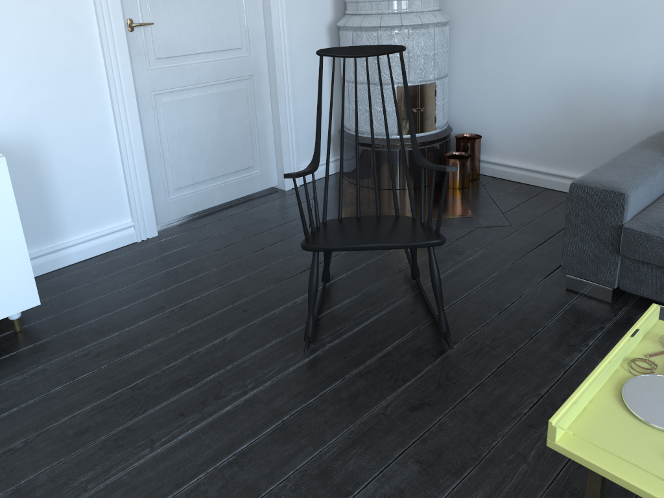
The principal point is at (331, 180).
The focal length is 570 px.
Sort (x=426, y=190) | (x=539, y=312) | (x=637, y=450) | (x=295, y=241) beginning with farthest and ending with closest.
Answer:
(x=637, y=450), (x=426, y=190), (x=295, y=241), (x=539, y=312)

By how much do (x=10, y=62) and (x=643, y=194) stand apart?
107 inches

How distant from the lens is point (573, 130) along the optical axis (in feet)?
11.1

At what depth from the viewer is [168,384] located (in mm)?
1948

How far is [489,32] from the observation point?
3.60 meters

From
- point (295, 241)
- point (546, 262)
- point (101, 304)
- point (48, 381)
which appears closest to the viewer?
point (48, 381)

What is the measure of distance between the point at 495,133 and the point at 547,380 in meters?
2.16

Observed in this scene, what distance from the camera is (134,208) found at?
3.04 m

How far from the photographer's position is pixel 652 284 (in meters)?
2.12

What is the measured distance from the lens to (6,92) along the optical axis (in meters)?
2.54

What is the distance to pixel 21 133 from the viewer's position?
103 inches

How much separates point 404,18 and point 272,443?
8.22ft

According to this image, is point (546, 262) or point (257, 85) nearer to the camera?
point (546, 262)

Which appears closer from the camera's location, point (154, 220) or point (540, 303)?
point (540, 303)

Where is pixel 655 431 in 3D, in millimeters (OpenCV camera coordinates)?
(5344, 4135, 9421)

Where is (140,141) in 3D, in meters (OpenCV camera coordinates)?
(-1.00, -0.21, 2.99)

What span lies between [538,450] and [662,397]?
10012 millimetres

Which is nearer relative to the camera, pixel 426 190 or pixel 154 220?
pixel 154 220

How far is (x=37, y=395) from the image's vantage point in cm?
192

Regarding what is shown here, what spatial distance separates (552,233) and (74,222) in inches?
95.5

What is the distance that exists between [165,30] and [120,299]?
1.43 m

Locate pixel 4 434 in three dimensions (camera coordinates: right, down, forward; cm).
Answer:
(-101, 78, 176)

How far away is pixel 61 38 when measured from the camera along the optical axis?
2652 millimetres
